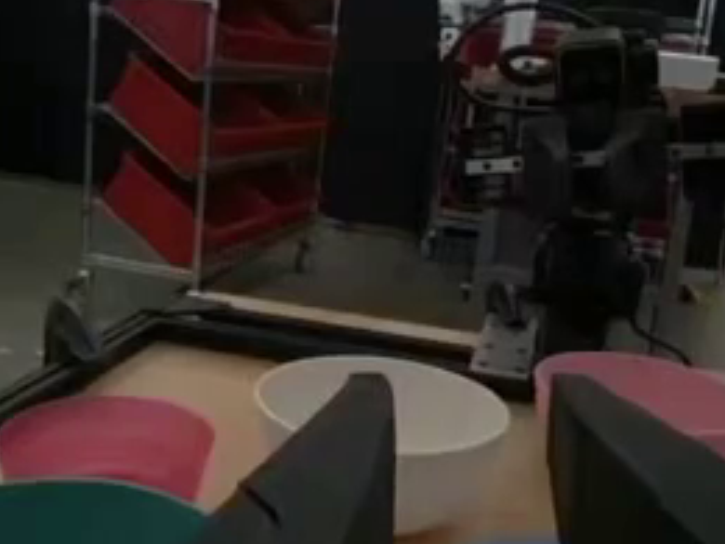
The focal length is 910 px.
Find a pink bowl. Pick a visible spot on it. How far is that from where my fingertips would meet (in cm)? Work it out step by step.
Where the fingertips would meet: at (484, 417), depth ~ 11.0 cm
Pink bowl: at (135, 442), depth ~ 53.5 cm
Ahead = object depth - fingertip depth = 53.5 - 11.0 = 42.5 cm
Right of the fingertips ~ -16.7 cm
Down from the fingertips ~ 8.9 cm
Straight-line distance = sqrt(ahead**2 + right**2 + down**2) = sqrt(42.5**2 + (-16.7)**2 + 8.9**2) = 46.5 cm
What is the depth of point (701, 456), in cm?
8.3
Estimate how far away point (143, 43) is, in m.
2.986
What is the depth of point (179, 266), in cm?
308.1
